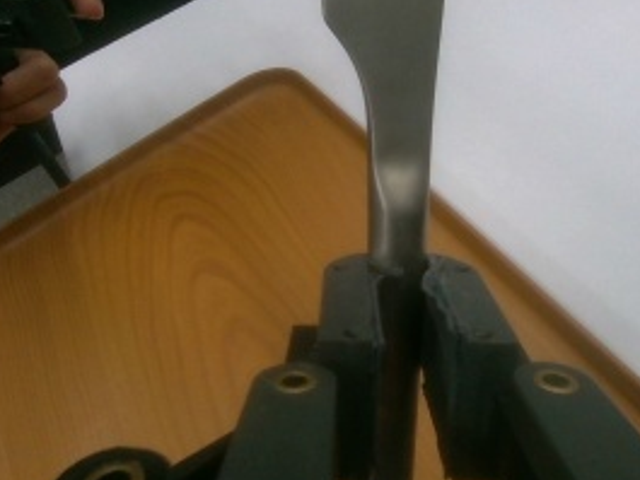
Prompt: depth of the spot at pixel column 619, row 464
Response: About 0.052 meters

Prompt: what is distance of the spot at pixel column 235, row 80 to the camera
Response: About 0.405 meters

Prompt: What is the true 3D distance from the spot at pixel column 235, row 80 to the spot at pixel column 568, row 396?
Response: About 0.380 meters

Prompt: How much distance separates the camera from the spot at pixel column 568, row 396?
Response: About 0.064 meters

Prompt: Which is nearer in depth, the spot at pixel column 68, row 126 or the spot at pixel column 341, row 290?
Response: The spot at pixel column 341, row 290

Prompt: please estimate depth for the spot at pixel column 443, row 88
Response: About 0.333 meters

